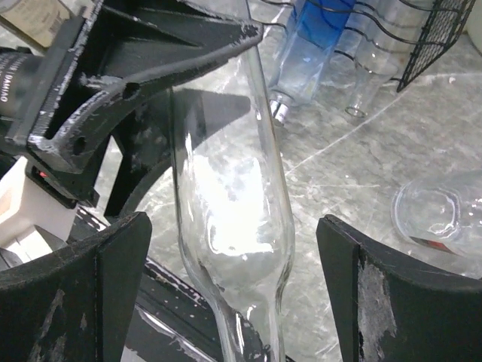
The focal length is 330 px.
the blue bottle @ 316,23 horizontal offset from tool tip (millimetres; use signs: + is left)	-91
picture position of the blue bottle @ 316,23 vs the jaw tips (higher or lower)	higher
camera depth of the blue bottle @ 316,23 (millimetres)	400
